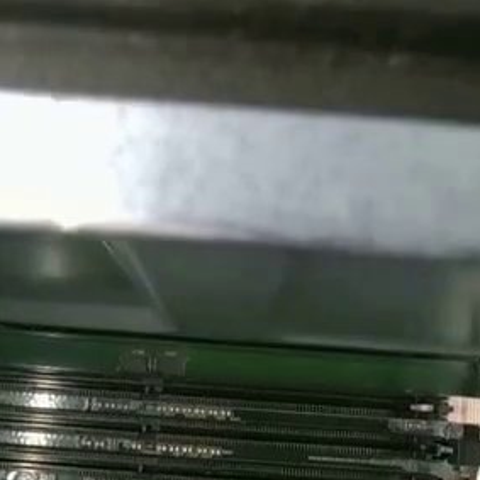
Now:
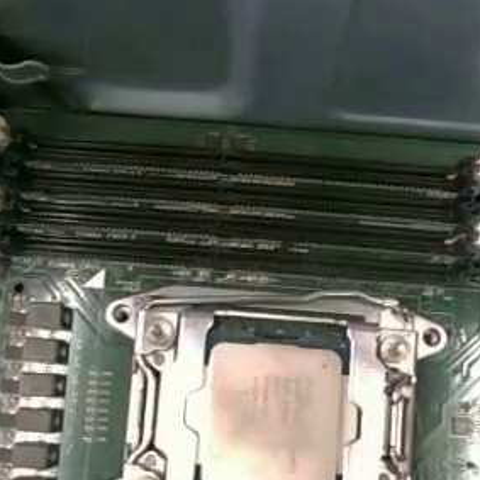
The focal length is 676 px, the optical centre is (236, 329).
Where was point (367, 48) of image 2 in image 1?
[304, 315]
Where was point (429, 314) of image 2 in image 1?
out of view
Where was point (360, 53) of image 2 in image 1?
[296, 316]
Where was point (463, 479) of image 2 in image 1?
out of view
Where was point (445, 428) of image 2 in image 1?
out of view
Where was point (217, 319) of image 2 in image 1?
out of view
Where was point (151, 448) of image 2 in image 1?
out of view
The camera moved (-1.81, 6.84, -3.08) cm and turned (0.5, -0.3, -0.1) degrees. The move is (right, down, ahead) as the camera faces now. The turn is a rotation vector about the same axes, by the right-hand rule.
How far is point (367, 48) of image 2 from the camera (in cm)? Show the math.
Same point in image 1: (304, 315)
Lens distortion: small
With the camera's turn undone = (304, 315) rotated by (-0.5, 0.3, 0.1) degrees = (308, 321)
Parallax in y = 321 − 48 = 273 px
Pixels from centre = 321 − 329 = -8 px
Depth = (focal length × move down − pixels from centre × move ahead) ÷ parallax = (676 × 6.84 − (-8) × (-3.08)) ÷ 273 = (4623.84 − 24.64) ÷ 273 = 4599.2 ÷ 273 = 16.8 cm
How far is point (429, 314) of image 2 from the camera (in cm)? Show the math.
Same point in image 1: out of view, so can't triangulate
Depth by eye ≈ 20.6 cm
